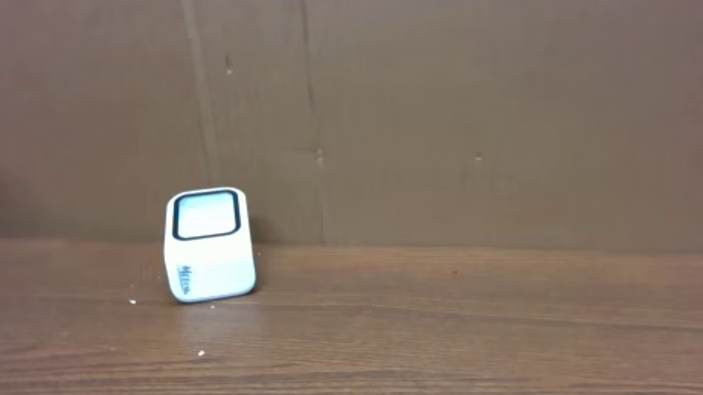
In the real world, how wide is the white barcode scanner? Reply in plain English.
The true width of the white barcode scanner is 8.9 cm.
